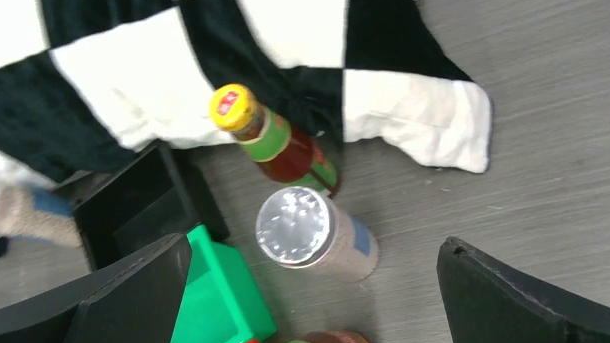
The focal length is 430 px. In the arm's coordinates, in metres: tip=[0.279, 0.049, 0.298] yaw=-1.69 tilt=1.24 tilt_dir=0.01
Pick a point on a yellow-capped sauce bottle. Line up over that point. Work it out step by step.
Yellow-capped sauce bottle: at (283, 150)
Going straight down, the gripper lands at: (423, 306)
Gap right in the image ≈ -0.082 m
Gap up in the image ≈ 0.115 m
Image right, in the arm's axes = (cos(yaw), sin(yaw)) = (cos(-1.69), sin(-1.69)) = (-0.119, -0.993)
Image up, in the arm's axes = (-sin(yaw), cos(yaw)) = (0.993, -0.119)
Move = gap right × image right + gap up × image up = -0.082 × (-0.119, -0.993) + 0.115 × (0.993, -0.119) = (0.124, 0.068) m
Goal = tip + move = (0.279, 0.049) + (0.124, 0.068) = (0.403, 0.117) m
Length of the move = √(0.124² + 0.068²) = 0.141 m
Already lined up (within 0.02 m)? 0.141 ≥ 0.02, so no
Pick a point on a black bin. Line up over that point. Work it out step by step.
Black bin: at (150, 203)
Going straight down, the gripper lands at: (423, 306)
Gap right in the image ≈ -0.321 m
Gap up in the image ≈ 0.135 m
Image right, in the arm's axes = (cos(yaw), sin(yaw)) = (cos(-1.69), sin(-1.69)) = (-0.119, -0.993)
Image up, in the arm's axes = (-sin(yaw), cos(yaw)) = (0.993, -0.119)
Move = gap right × image right + gap up × image up = -0.321 × (-0.119, -0.993) + 0.135 × (0.993, -0.119) = (0.172, 0.303) m
Goal = tip + move = (0.279, 0.049) + (0.172, 0.303) = (0.451, 0.352) m
Length of the move = √(0.172² + 0.303²) = 0.348 m
Already lined up (within 0.02 m)? 0.348 ≥ 0.02, so no
